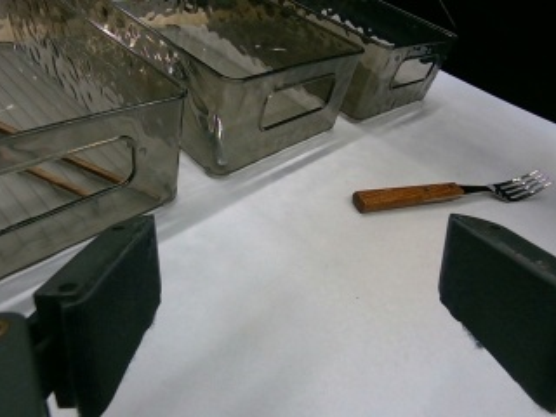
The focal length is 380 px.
What distance is point (205, 113) from the camera at? About 9.6 in.
What distance is point (443, 113) from the camera at? About 17.7 in.
What distance is point (334, 63) from the camera at? About 11.3 in.
